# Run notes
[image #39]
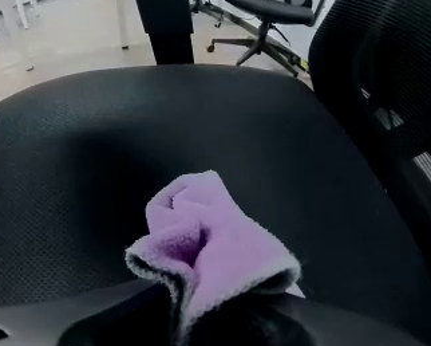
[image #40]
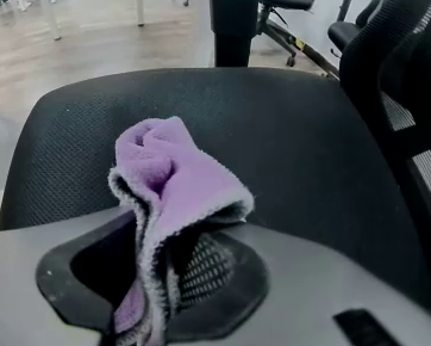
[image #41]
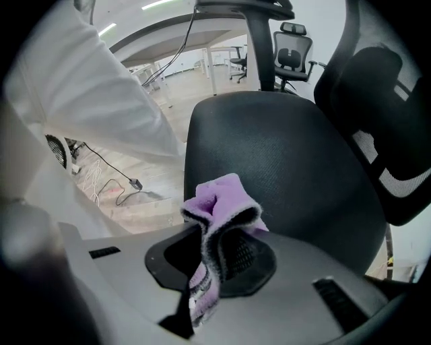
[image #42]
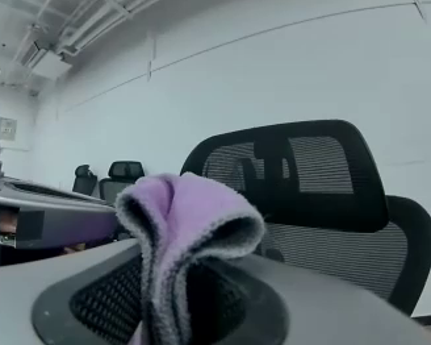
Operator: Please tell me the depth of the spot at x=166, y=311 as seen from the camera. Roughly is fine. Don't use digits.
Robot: Eighty-three millimetres.
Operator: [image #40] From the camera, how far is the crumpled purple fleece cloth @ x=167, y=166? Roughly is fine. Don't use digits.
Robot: One hundred four millimetres.
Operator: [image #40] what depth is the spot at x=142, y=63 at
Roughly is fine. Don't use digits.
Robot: Eight hundred thirty-four millimetres.
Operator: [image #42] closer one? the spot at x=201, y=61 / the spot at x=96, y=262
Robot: The spot at x=96, y=262.
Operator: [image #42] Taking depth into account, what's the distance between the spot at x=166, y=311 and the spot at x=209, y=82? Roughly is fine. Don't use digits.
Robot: One thousand six hundred ninety-four millimetres.
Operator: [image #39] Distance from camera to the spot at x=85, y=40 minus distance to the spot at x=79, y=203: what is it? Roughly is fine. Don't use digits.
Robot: One thousand one hundred eighty-three millimetres.
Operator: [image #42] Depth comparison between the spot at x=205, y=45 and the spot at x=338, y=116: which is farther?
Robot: The spot at x=205, y=45.
